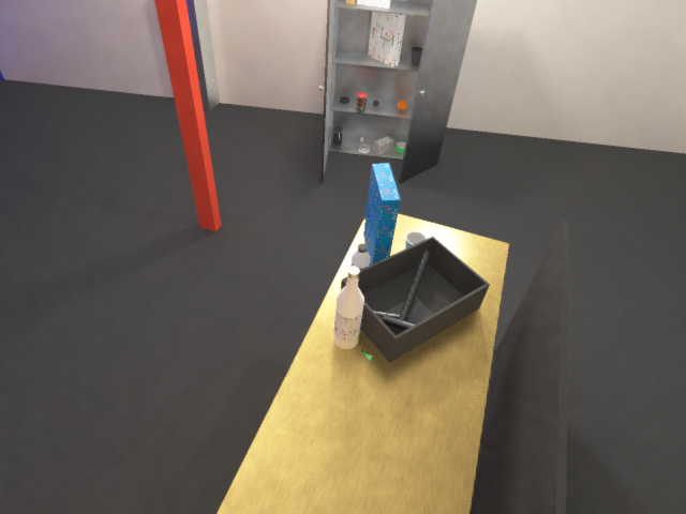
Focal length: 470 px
lens-to-box at pixel (381, 212) distance (meters) = 1.4
nearer item, the hammer at pixel (408, 300) vs the bottle at pixel (348, 312) = bottle
measured depth of pixel (376, 232) (meters) = 1.5
camera range gap pixel (441, 218) over pixel (455, 275) (meters) = 1.3
pixel (443, 273) camera depth (meters) = 1.6
camera range to pixel (423, 103) (meters) = 2.8
